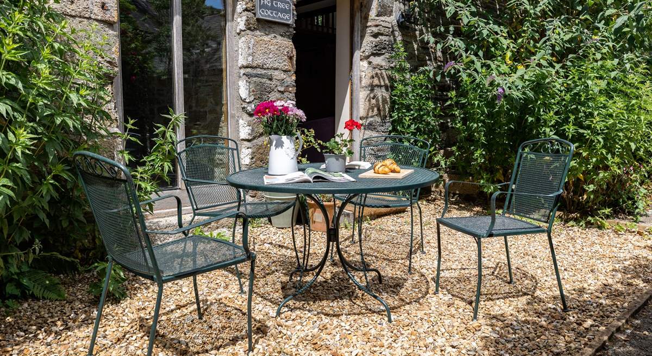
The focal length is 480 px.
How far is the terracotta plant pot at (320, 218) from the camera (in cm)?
410.4
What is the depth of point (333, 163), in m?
2.602
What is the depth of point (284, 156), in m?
2.531
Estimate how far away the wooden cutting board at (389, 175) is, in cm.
250.0
